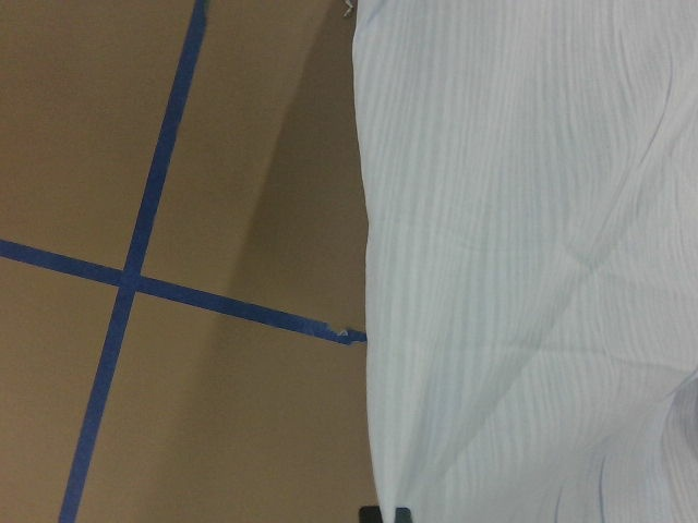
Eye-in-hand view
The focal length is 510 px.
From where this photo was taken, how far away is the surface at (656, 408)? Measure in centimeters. 29.6 cm
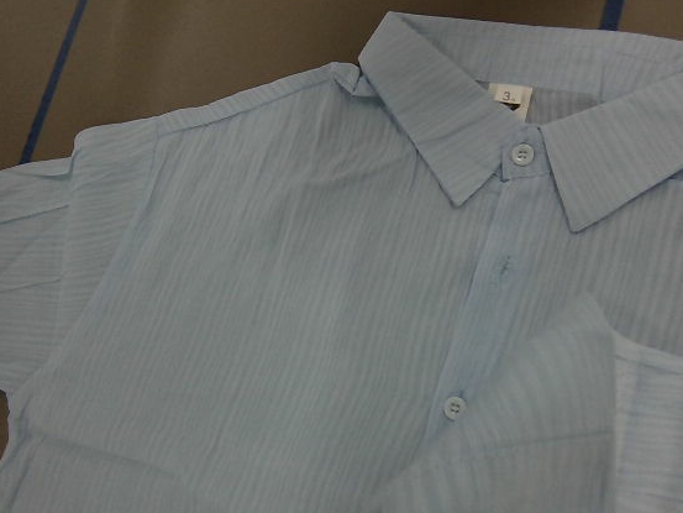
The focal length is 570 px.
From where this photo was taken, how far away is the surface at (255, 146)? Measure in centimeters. 38.7 cm
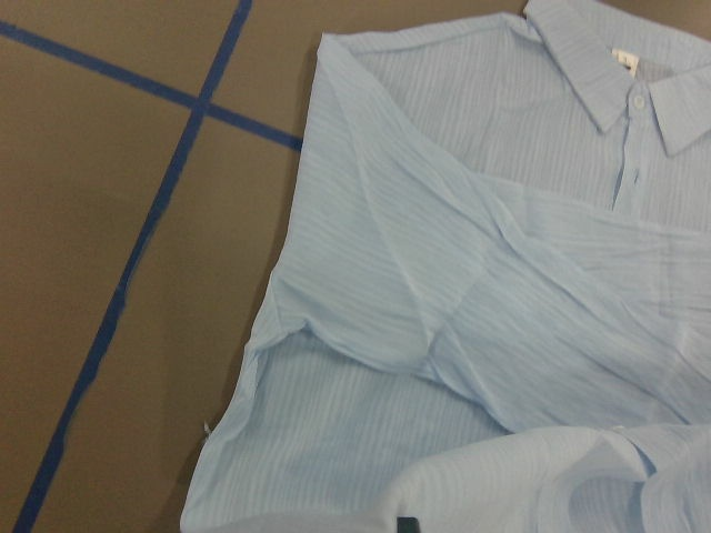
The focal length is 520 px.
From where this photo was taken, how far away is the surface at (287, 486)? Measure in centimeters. 33.0 cm
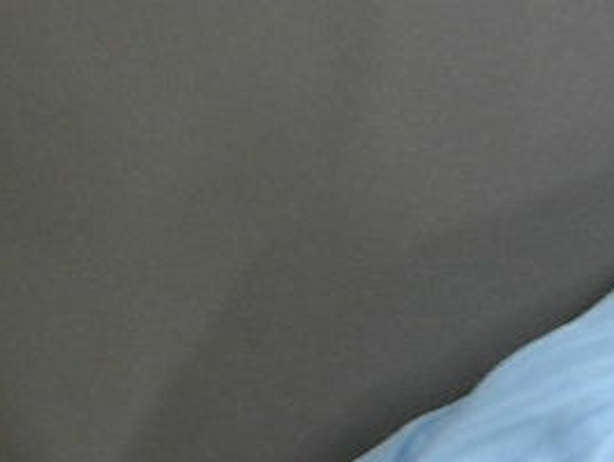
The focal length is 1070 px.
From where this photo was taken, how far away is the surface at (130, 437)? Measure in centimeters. 17.0 cm
